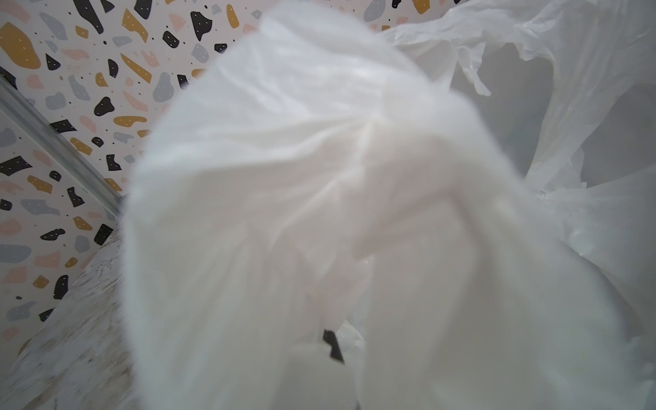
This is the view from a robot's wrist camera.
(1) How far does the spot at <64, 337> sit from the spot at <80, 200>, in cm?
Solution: 35.4 cm
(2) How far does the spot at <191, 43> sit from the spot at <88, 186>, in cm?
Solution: 41.4 cm
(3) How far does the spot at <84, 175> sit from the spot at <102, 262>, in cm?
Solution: 25.5 cm
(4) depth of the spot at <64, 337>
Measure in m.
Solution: 0.331 m
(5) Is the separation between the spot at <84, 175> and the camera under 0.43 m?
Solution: No
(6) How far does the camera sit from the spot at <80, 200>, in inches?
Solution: 21.3 in
